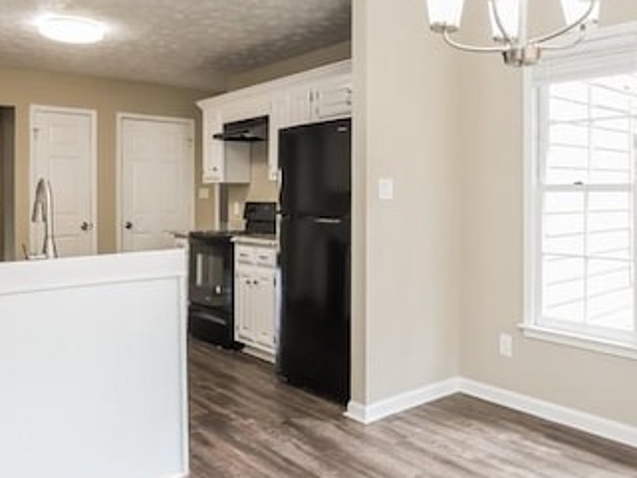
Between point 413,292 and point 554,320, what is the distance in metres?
0.86

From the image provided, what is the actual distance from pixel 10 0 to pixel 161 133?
109 inches

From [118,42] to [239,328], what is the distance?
255 cm

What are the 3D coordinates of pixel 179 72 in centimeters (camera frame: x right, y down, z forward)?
(-138, -168, 605)

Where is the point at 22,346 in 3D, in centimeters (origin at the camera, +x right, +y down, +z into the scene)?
(-119, 42, 256)

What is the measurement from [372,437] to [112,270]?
168cm

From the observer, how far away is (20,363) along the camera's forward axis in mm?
2561

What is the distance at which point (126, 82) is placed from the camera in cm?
634

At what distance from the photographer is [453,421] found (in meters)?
3.62

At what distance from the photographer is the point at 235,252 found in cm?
518

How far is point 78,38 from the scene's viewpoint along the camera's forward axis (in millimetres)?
3968

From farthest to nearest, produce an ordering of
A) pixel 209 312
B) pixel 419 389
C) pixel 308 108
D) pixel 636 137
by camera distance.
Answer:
pixel 209 312 → pixel 308 108 → pixel 419 389 → pixel 636 137

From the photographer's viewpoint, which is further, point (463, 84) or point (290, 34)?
point (290, 34)

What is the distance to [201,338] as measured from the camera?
18.8 feet

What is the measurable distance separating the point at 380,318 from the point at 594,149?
1.60m

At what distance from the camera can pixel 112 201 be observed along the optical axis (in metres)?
6.38

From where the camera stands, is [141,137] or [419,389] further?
[141,137]

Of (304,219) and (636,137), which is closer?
(636,137)

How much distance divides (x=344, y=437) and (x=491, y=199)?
1.71 m

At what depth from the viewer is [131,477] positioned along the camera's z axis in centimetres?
289

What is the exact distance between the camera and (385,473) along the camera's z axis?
118 inches

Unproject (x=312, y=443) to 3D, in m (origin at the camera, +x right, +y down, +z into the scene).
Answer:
(-0.02, 1.09, 3.36)

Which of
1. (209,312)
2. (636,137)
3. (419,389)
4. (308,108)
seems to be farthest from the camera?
(209,312)
